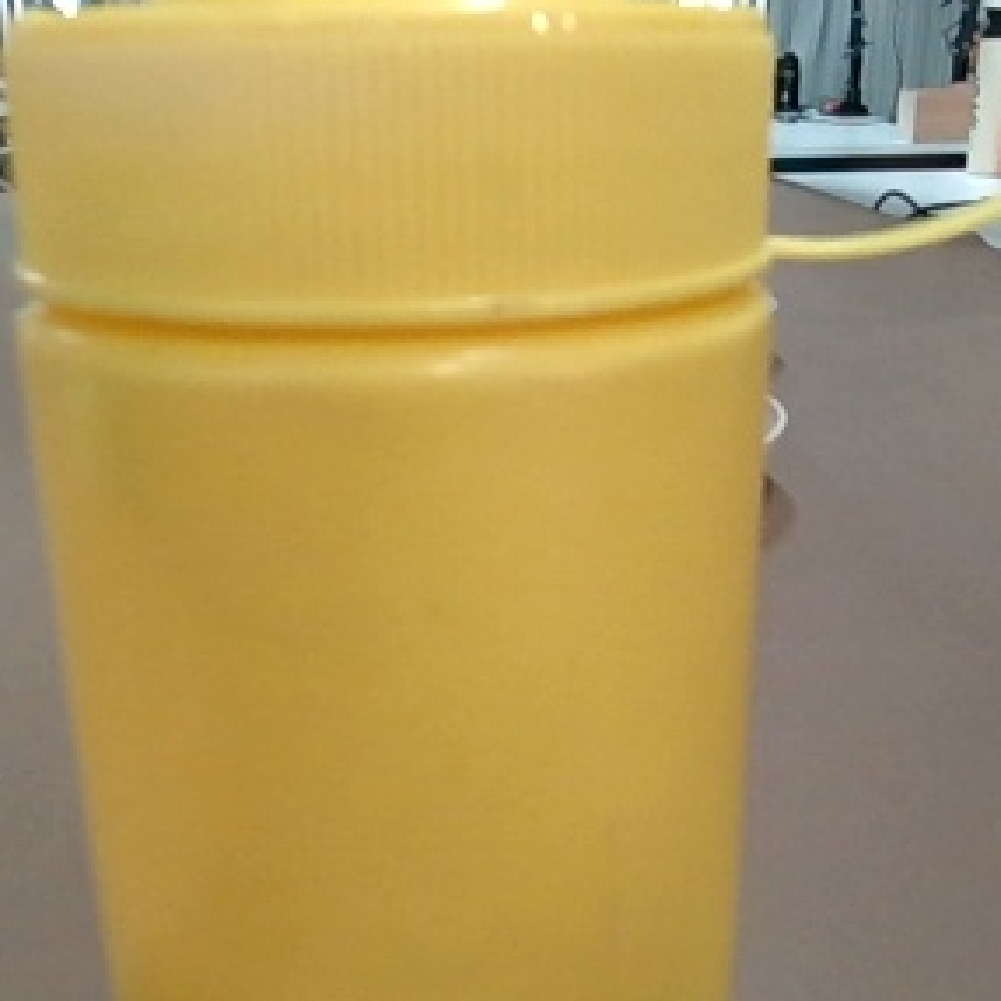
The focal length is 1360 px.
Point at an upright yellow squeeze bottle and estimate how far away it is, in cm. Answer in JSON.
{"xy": [390, 631], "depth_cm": 9.6}
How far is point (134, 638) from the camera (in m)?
0.10
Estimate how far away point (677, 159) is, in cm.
9.1
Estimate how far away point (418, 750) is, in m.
0.10
